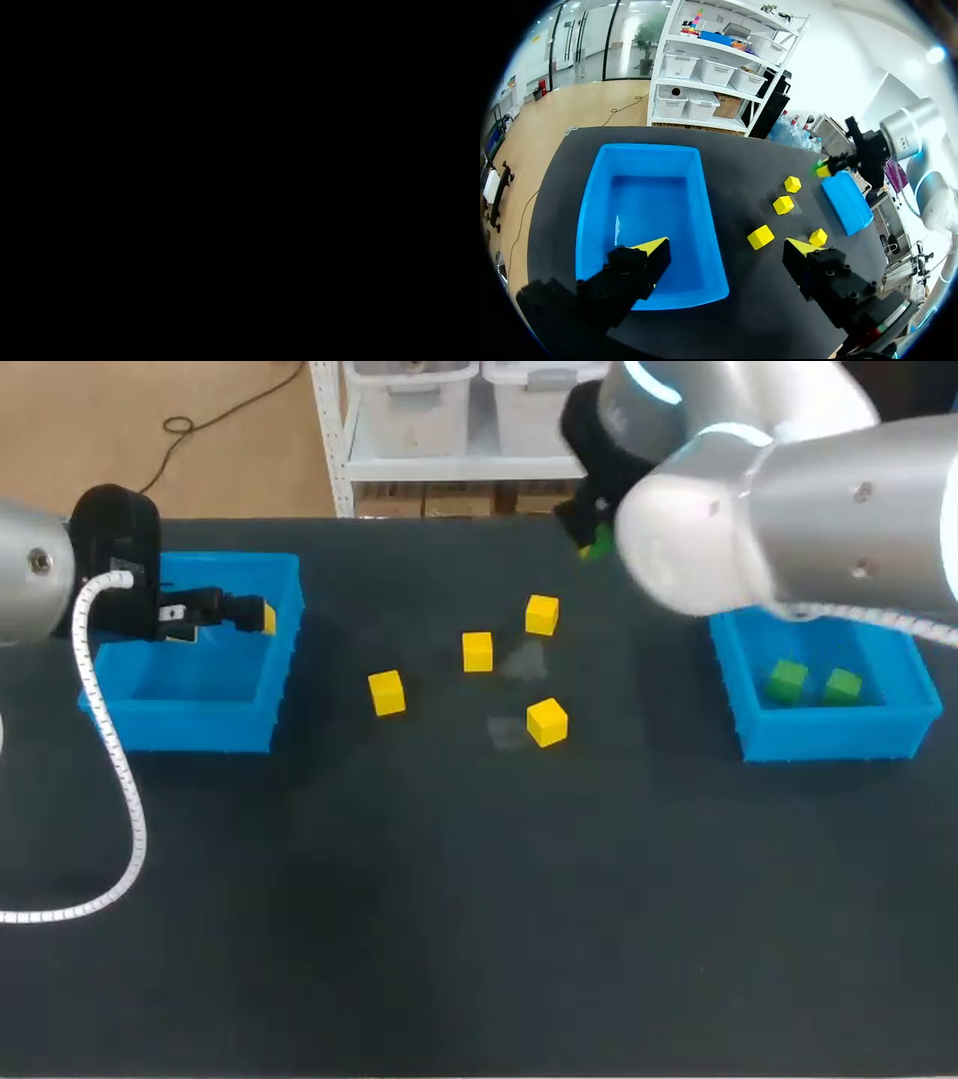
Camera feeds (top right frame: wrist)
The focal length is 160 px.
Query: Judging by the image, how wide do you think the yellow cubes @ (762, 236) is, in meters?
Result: To grasp the yellow cubes @ (762, 236), the gripper must open about 0.043 m.
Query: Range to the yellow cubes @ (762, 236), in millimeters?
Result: The yellow cubes @ (762, 236) has a depth from the camera of 248 mm.
